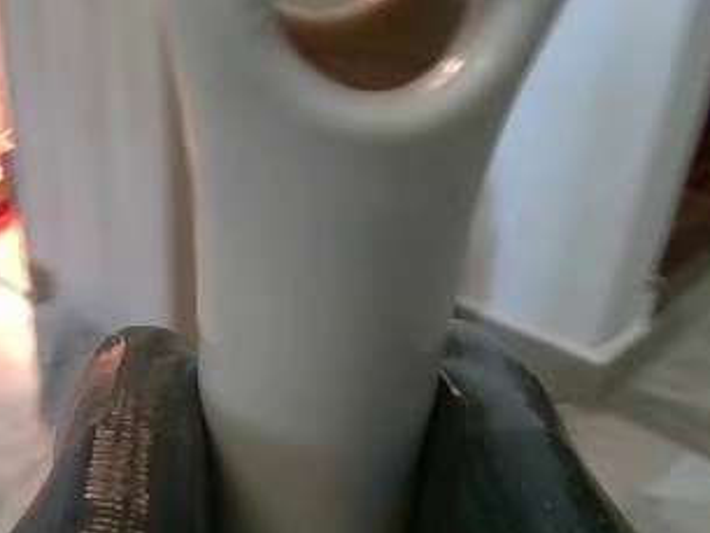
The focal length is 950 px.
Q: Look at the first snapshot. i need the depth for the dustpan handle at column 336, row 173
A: About 2.5in.
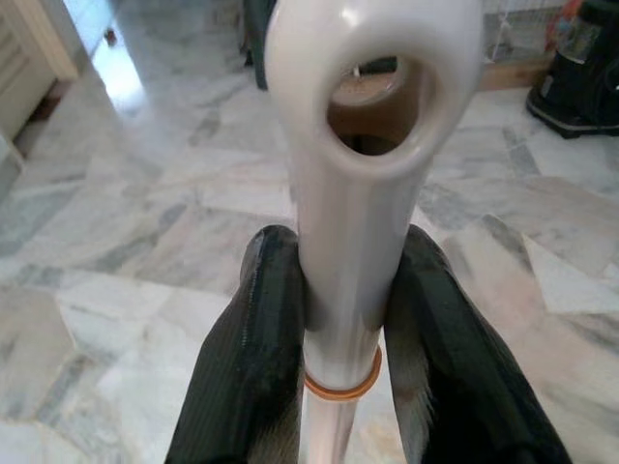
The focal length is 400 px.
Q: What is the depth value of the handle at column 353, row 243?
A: About 2.7in.
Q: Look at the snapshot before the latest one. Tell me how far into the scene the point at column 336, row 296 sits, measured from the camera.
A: About 2.7in.
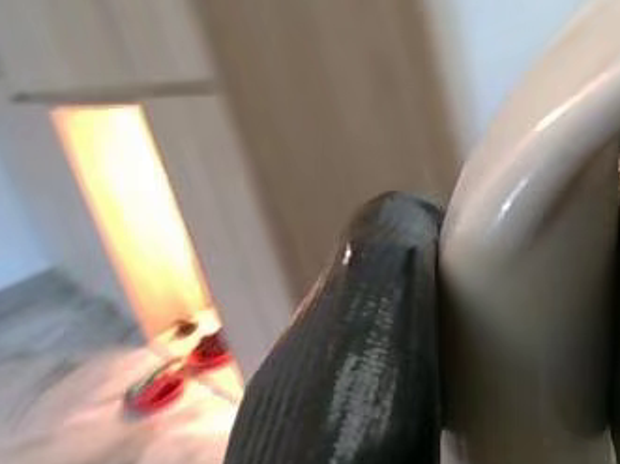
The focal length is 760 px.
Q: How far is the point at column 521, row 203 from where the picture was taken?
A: About 2.5in.
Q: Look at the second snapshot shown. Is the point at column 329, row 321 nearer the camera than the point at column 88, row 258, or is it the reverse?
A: The point at column 329, row 321.
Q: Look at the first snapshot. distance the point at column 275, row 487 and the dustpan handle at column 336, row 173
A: About 1.1in.
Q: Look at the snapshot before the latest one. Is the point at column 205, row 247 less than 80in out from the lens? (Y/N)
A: Y.
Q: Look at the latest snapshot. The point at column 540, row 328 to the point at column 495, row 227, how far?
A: About 0.5in.
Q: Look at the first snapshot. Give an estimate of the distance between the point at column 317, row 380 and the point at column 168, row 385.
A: About 0.6in.
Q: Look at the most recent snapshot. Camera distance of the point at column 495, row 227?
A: About 2.6in.
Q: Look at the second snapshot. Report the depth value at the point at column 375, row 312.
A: About 3.5in.
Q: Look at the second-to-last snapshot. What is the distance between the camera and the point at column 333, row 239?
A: About 2.7in.
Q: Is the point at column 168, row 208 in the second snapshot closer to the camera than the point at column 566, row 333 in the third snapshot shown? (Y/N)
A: N.
